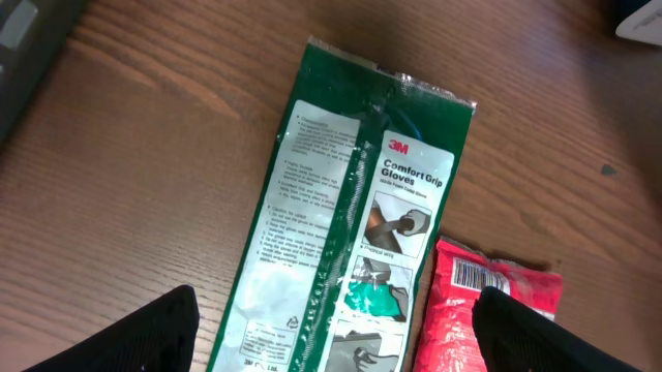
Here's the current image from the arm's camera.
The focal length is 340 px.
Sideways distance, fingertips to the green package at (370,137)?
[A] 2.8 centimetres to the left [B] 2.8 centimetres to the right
B
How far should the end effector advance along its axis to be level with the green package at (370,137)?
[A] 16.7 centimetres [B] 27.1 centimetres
A
